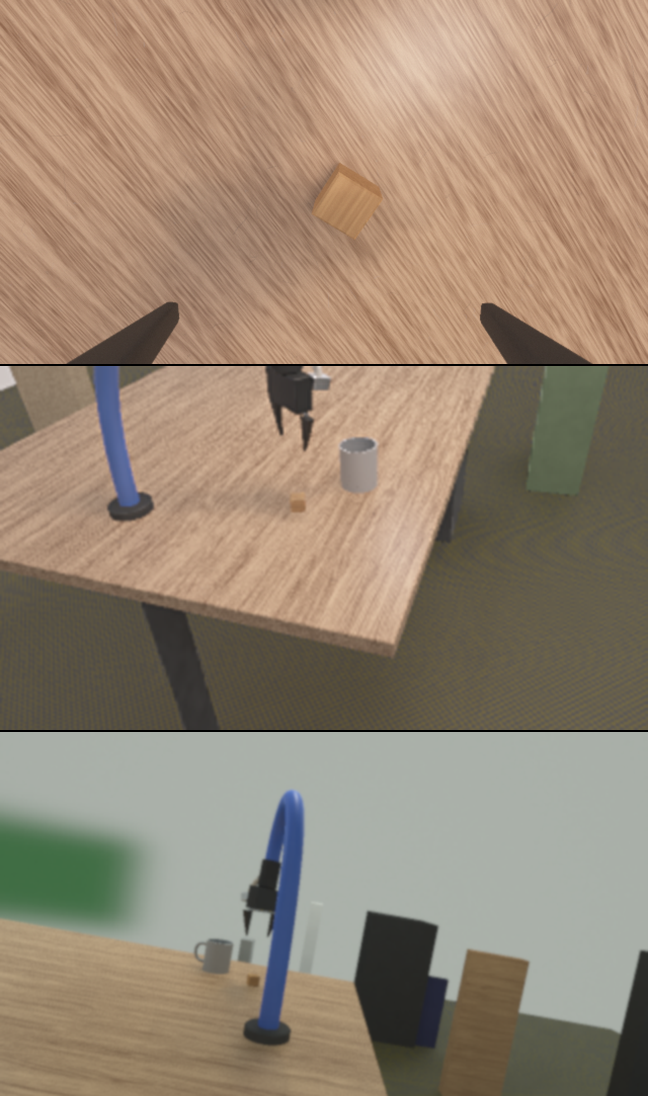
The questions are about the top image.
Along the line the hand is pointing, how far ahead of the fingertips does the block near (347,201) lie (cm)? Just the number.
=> 10.7
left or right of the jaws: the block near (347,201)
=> right
